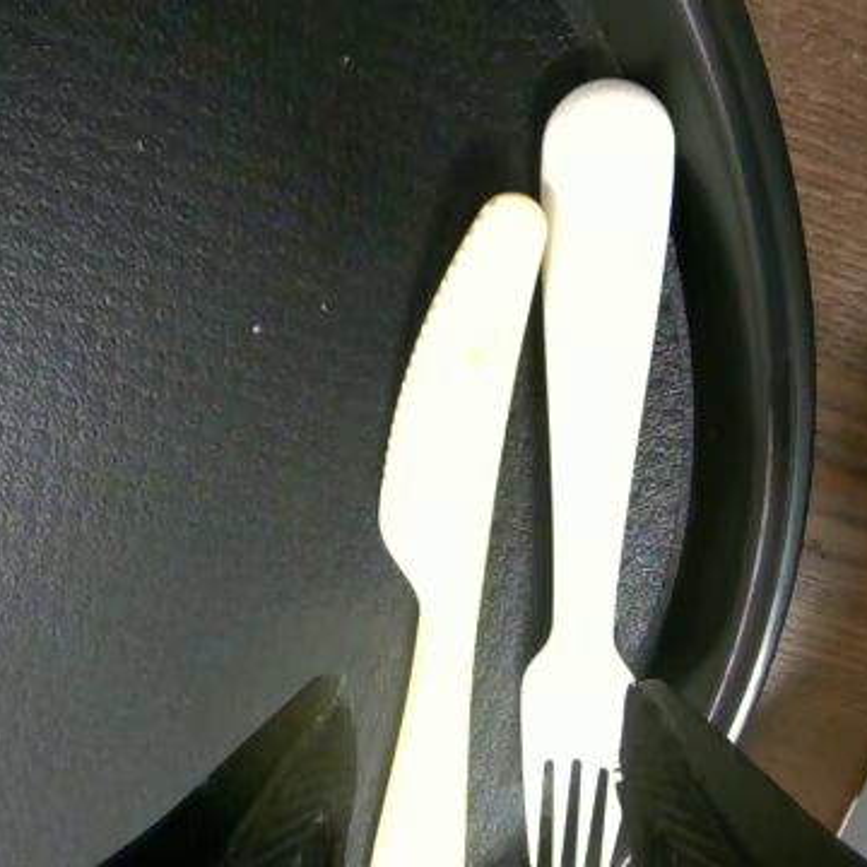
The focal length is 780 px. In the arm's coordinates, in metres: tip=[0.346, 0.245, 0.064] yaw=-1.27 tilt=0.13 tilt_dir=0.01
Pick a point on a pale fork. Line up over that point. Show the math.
Pale fork: pixel (603, 362)
Where the gripper would land: (476, 518)
Offset right in the image: about 0.022 m
Offset up in the image: about 0.032 m
Image right, in the arm's axes = (cos(yaw), sin(yaw)) = (cos(-1.27), sin(-1.27)) = (0.296, -0.955)
Image up, in the arm's axes = (-sin(yaw), cos(yaw)) = (0.955, 0.296)
Move = offset right * image right + offset up * image up = 0.022 * (0.296, -0.955) + 0.032 * (0.955, 0.296) = (0.037, -0.012) m
New position = tip + move = (0.346, 0.245) + (0.037, -0.012) = (0.383, 0.233) m
Length of the move = sqrt(0.037^2 + (-0.012)^2) = 0.039 m
Lined up before the move (within 0.02 m)? 0.039 >= 0.02, so no
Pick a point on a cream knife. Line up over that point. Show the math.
Cream knife: pixel (456, 413)
Where the gripper would land: (476, 518)
Offset right in the image: about -0.004 m
Offset up in the image: about 0.022 m
Image right, in the arm's axes = (cos(yaw), sin(yaw)) = (cos(-1.27), sin(-1.27)) = (0.296, -0.955)
Image up, in the arm's axes = (-sin(yaw), cos(yaw)) = (0.955, 0.296)
Move = offset right * image right + offset up * image up = -0.004 * (0.296, -0.955) + 0.022 * (0.955, 0.296) = (0.020, 0.010) m
New position = tip + move = (0.346, 0.245) + (0.020, 0.010) = (0.366, 0.255) m
Length of the move = sqrt(0.020^2 + 0.010^2) = 0.022 m
Lined up before the move (within 0.02 m)? 0.022 >= 0.02, so no
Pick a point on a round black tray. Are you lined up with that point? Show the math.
Round black tray: pixel (85, 362)
Where the gripper would land: (476, 518)
Offset right in the image: about -0.074 m
Offset up in the image: about 0.030 m
Image right, in the arm's axes = (cos(yaw), sin(yaw)) = (cos(-1.27), sin(-1.27)) = (0.296, -0.955)
Image up, in the arm's axes = (-sin(yaw), cos(yaw)) = (0.955, 0.296)
Move = offset right * image right + offset up * image up = -0.074 * (0.296, -0.955) + 0.030 * (0.955, 0.296) = (0.007, 0.080) m
New position = tip + move = (0.346, 0.245) + (0.007, 0.080) = (0.353, 0.325) m
Length of the move = sqrt(0.007^2 + 0.080^2) = 0.080 m
Lined up (within 0.02 m)? 0.080 >= 0.02, so no
